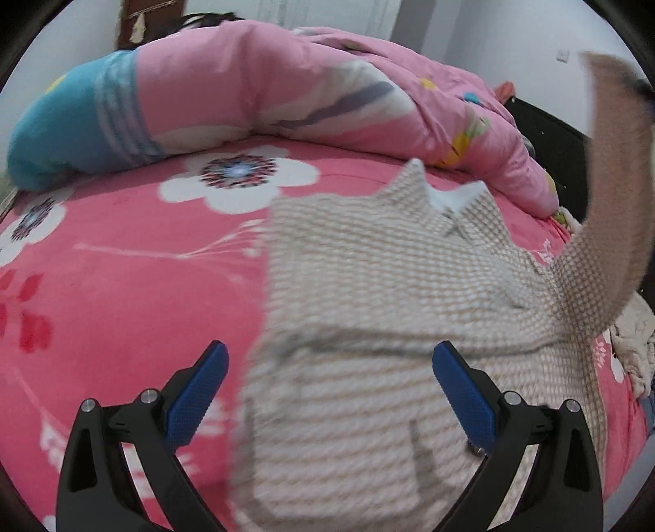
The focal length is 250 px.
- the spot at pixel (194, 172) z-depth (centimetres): 36
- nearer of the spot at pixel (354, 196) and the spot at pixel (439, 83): spot at pixel (354, 196)
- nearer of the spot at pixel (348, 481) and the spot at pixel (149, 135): spot at pixel (348, 481)
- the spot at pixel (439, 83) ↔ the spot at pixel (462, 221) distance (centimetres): 46
